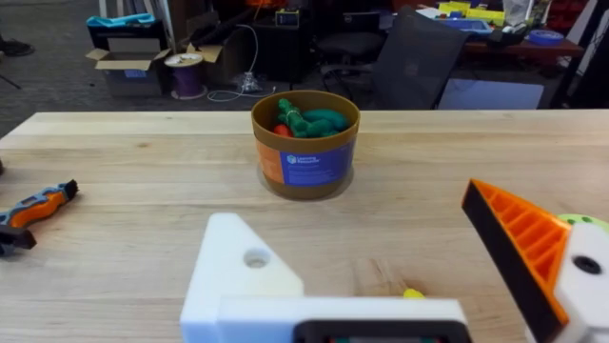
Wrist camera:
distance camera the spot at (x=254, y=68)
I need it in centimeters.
303.3 centimeters
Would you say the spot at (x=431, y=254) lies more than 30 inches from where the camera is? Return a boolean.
False
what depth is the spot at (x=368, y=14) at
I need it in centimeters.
249.2 centimeters
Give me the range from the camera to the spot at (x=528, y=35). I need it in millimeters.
1406 millimeters
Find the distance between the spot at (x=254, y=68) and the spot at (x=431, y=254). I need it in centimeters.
289.9 centimeters
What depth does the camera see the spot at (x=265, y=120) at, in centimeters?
47.0 centimeters
